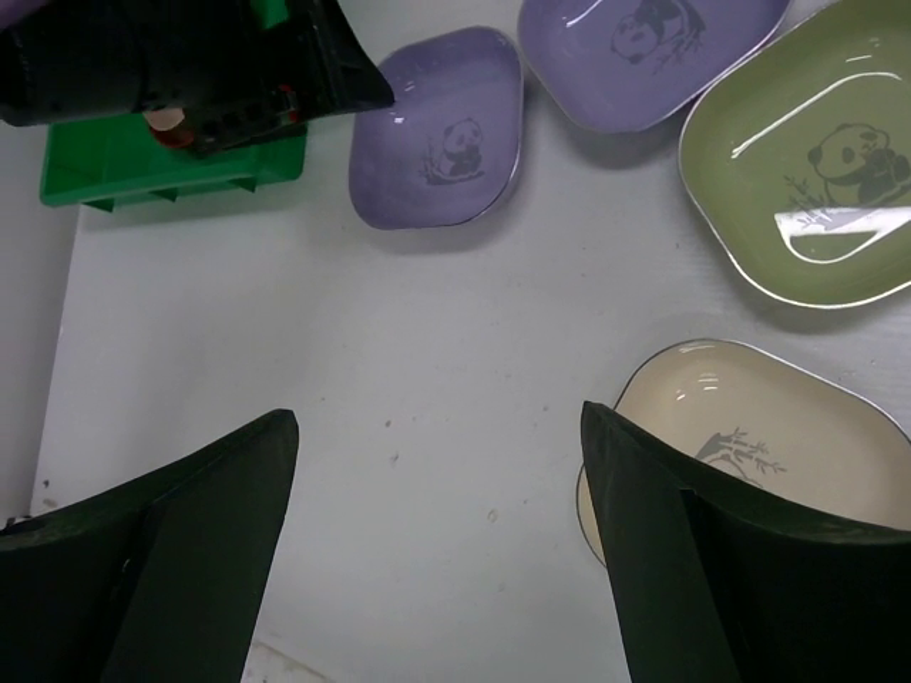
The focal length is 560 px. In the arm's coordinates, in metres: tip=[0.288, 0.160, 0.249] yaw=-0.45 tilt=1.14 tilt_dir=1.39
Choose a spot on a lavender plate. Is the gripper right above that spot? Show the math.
Lavender plate: at (434, 157)
Where the gripper would land: (637, 435)
Error right in the image ≈ -0.135 m
Error up in the image ≈ 0.216 m
Image right, in the arm's axes = (cos(yaw), sin(yaw)) = (cos(-0.45), sin(-0.45)) = (0.900, -0.435)
Image up, in the arm's axes = (-sin(yaw), cos(yaw)) = (0.435, 0.900)
Move = error right × image right + error up × image up = -0.135 × (0.900, -0.435) + 0.216 × (0.435, 0.900) = (-0.028, 0.253) m
Goal = tip + move = (0.288, 0.160) + (-0.028, 0.253) = (0.260, 0.413) m
Length of the move = √((-0.028)² + 0.253²) = 0.255 m
Lined up (within 0.02 m)? 0.255 ≥ 0.02, so no
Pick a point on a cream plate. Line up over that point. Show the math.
Cream plate: at (732, 406)
Where the gripper would land: (637, 435)
Error right in the image ≈ 0.054 m
Error up in the image ≈ 0.015 m
Image right, in the arm's axes = (cos(yaw), sin(yaw)) = (cos(-0.45), sin(-0.45)) = (0.900, -0.435)
Image up, in the arm's axes = (-sin(yaw), cos(yaw)) = (0.435, 0.900)
Move = error right × image right + error up × image up = 0.054 × (0.900, -0.435) + 0.015 × (0.435, 0.900) = (0.055, -0.010) m
Goal = tip + move = (0.288, 0.160) + (0.055, -0.010) = (0.343, 0.150) m
Length of the move = √(0.055² + (-0.010)²) = 0.056 m
Lined up already (within 0.02 m)? 0.056 ≥ 0.02, so no
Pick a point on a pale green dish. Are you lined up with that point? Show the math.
Pale green dish: at (794, 148)
Where the gripper would land: (637, 435)
Error right in the image ≈ 0.100 m
Error up in the image ≈ 0.155 m
Image right, in the arm's axes = (cos(yaw), sin(yaw)) = (cos(-0.45), sin(-0.45)) = (0.900, -0.435)
Image up, in the arm's axes = (-sin(yaw), cos(yaw)) = (0.435, 0.900)
Move = error right × image right + error up × image up = 0.100 × (0.900, -0.435) + 0.155 × (0.435, 0.900) = (0.157, 0.096) m
Goal = tip + move = (0.288, 0.160) + (0.157, 0.096) = (0.445, 0.256) m
Length of the move = √(0.157² + 0.096²) = 0.184 m
Lined up (within 0.02 m)? 0.184 ≥ 0.02, so no
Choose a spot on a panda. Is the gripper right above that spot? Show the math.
Panda: at (861, 170)
Where the gripper would land: (637, 435)
Error right in the image ≈ 0.128 m
Error up in the image ≈ 0.135 m
Image right, in the arm's axes = (cos(yaw), sin(yaw)) = (cos(-0.45), sin(-0.45)) = (0.900, -0.435)
Image up, in the arm's axes = (-sin(yaw), cos(yaw)) = (0.435, 0.900)
Move = error right × image right + error up × image up = 0.128 × (0.900, -0.435) + 0.135 × (0.435, 0.900) = (0.174, 0.066) m
Goal = tip + move = (0.288, 0.160) + (0.174, 0.066) = (0.462, 0.226) m
Length of the move = √(0.174² + 0.066²) = 0.186 m
Lined up (within 0.02 m)? 0.186 ≥ 0.02, so no
